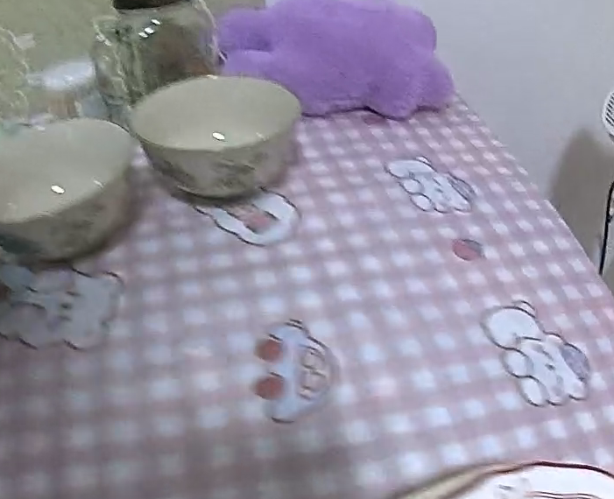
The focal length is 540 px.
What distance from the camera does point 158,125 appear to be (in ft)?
1.318

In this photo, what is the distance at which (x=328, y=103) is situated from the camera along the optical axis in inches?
20.22

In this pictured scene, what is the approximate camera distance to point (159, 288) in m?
0.342

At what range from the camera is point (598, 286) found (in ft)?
1.233

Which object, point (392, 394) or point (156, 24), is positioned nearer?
point (392, 394)

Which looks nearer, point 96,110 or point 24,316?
point 24,316

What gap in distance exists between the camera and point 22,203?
358 mm

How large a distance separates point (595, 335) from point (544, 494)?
0.585 ft

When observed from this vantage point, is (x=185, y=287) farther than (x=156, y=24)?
No

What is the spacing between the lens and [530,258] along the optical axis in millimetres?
390

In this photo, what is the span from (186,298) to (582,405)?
0.260 metres

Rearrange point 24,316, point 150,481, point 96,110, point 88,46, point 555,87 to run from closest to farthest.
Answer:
point 150,481 → point 24,316 → point 96,110 → point 88,46 → point 555,87

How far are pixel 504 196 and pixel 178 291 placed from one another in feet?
0.940

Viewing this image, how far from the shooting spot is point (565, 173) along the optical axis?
0.765 meters

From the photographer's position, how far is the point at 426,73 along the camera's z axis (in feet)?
1.689

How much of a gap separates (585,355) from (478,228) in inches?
5.11

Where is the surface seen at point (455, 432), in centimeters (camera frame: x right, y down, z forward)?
(8.4, 9.3, 27.5)

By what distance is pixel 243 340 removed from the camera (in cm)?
31.3

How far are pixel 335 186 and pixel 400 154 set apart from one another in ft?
0.286

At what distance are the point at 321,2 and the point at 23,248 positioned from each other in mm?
368

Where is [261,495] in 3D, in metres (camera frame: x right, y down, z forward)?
(-0.019, 0.118, 0.241)

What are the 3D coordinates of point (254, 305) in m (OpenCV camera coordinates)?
(-0.033, 0.035, 0.334)

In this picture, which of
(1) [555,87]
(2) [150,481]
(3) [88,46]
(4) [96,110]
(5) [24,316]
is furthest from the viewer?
(1) [555,87]
